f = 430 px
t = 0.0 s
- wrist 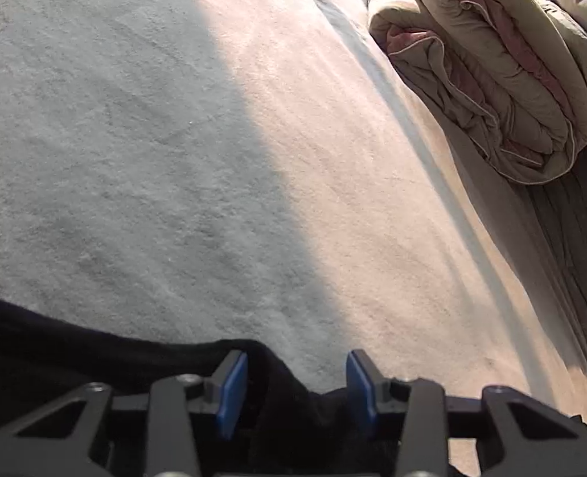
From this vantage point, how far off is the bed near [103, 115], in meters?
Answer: 0.180 meters
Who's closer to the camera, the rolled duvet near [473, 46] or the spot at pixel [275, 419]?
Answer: The spot at pixel [275, 419]
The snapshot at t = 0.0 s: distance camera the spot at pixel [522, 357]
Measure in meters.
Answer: 0.390 meters
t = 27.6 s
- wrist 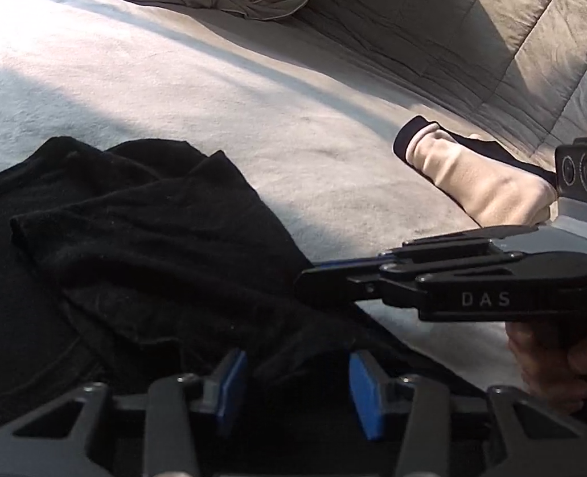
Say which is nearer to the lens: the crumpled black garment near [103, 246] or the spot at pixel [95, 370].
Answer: The spot at pixel [95, 370]
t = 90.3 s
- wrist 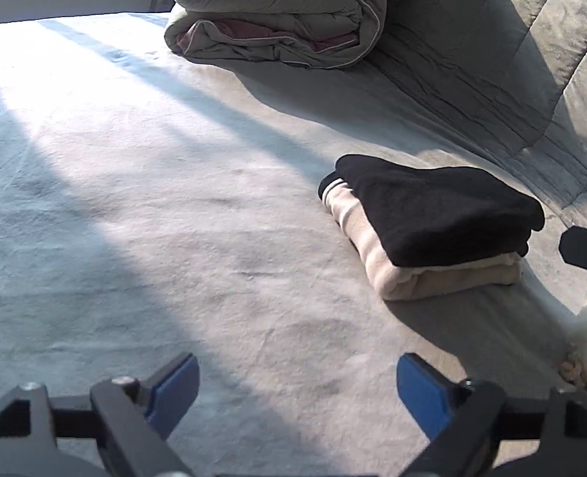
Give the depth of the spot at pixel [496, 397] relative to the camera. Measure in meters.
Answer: 0.087 meters
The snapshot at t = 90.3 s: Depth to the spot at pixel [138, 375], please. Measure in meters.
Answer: 0.278 meters
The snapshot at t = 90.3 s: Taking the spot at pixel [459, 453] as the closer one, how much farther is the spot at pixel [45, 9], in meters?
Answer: 1.715 meters
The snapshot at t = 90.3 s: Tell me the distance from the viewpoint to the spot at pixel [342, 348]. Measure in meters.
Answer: 0.339 meters
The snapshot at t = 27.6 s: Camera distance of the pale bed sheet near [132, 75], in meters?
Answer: 0.359 meters
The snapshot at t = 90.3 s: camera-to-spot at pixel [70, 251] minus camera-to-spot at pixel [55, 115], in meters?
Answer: -0.198 meters
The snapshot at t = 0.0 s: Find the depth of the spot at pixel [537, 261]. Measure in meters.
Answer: 0.639 meters
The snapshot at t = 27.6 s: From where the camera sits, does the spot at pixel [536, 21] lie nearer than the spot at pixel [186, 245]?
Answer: No
